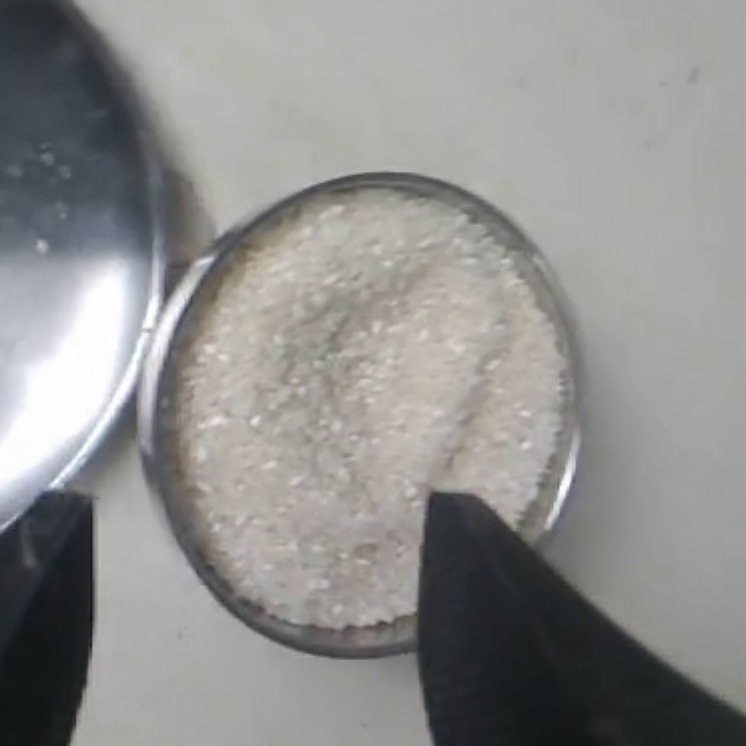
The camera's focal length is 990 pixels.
Q1. distance camera the small steel bowl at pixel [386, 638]
I need it in m.
A1. 0.288

Q2. Does the hand have to go higher or lower in its camera image to point at the small steel bowl?
A2. down

Q3. The small steel bowl, left or right of the fingertips, and how much? I need it in m. Count right as positive.
A3. 0.036

